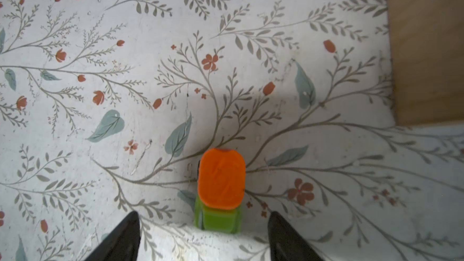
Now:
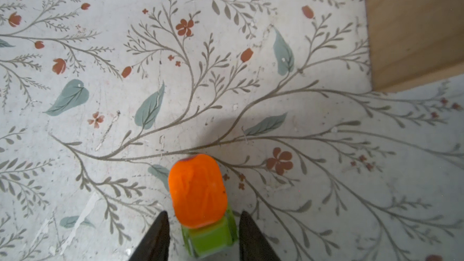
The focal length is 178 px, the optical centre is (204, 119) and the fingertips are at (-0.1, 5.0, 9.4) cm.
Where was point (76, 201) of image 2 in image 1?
[115, 220]
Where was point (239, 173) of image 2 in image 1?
[262, 202]
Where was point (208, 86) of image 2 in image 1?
[232, 118]
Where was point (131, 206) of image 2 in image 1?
[162, 227]
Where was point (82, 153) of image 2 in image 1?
[119, 177]
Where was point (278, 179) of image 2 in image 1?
[299, 209]
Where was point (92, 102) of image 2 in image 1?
[127, 131]
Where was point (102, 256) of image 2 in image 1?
out of view
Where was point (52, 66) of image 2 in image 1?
[92, 97]
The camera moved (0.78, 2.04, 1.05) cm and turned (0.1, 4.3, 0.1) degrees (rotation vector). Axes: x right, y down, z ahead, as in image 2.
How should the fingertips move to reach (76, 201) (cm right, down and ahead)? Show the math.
Match in image 1: (115, 220)
Lens distortion: small, but non-square pixels can throw off triangulation
Depth by eye ≈ 11.8 cm
Right of the camera ≈ -8.4 cm
Down from the camera ≈ 5.1 cm
From the fingertips = (right, down, depth) - fingertips = (-8.4, 5.1, 11.8) - (-0.1, 5.0, 9.4) = (-8.3, 0.1, 2.4) cm
Is that point where the fingertips would close? no
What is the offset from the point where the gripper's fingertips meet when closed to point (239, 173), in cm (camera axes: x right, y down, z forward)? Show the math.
Match in image 1: (262, 202)
Lens distortion: small, but non-square pixels can throw off triangulation
Depth by eye ≈ 11.2 cm
Right of the camera ≈ 2.2 cm
Down from the camera ≈ 3.2 cm
From the fingertips = (right, down, depth) - fingertips = (2.2, 3.2, 11.2) - (-0.1, 5.0, 9.4) = (2.3, -1.8, 1.8) cm
Is that point where the fingertips would close? no
